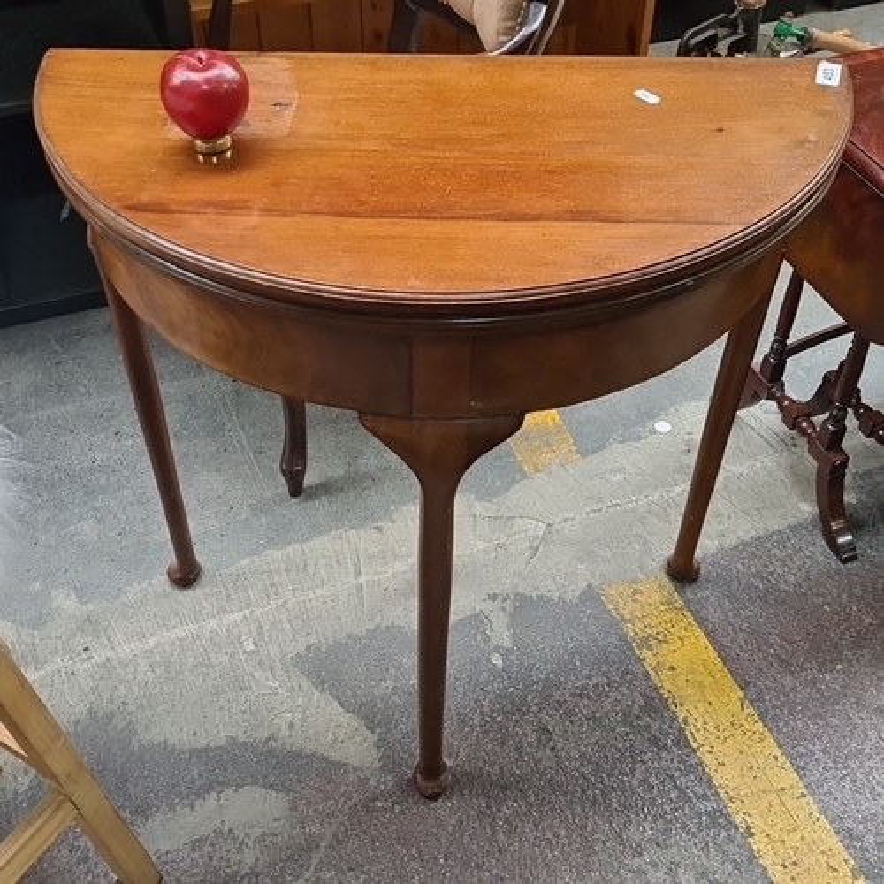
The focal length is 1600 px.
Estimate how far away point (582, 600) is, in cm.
251.3
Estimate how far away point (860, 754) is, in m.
2.294
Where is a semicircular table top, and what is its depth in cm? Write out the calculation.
Pixel: (444, 248)
Opposite edges: (98, 262), (819, 198)
Size in the image = √((819 - 98)² + (262 - 198)²) = 724 px
True size ≈ 78.7 cm
Depth = focal length · true size / size in the image = 1600 · 78.7 / 724 = 173.9 cm
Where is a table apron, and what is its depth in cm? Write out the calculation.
Pixel: (441, 347)
Opposite edges: (138, 315), (732, 326)
Size in the image = √((732 - 138)² + (326 - 315)²) = 594 px
True size ≈ 63.0 cm
Depth = focal length · true size / size in the image = 1600 · 63.0 / 594 = 169.7 cm
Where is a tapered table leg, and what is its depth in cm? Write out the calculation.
Pixel: (435, 557)
Opposite edges: (428, 798), (442, 423)
Size in the image = √((442 - 428)² + (798 - 423)²) = 375 px
True size ≈ 42.8 cm
Depth = focal length · true size / size in the image = 1600 · 42.8 / 375 = 182.6 cm
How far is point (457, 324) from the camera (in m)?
1.603
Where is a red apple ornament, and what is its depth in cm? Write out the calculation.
Pixel: (205, 98)
Opposite edges: (193, 50), (221, 158)
Size in the image = √((221 - 193)² + (158 - 50)²) = 112 px
True size ≈ 12.0 cm
Depth = focal length · true size / size in the image = 1600 · 12.0 / 112 = 171.4 cm
